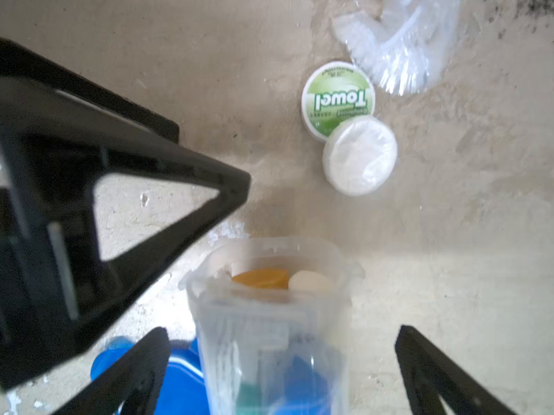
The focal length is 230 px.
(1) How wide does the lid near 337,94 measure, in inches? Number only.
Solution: 1.8
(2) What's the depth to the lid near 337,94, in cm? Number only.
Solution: 14.7
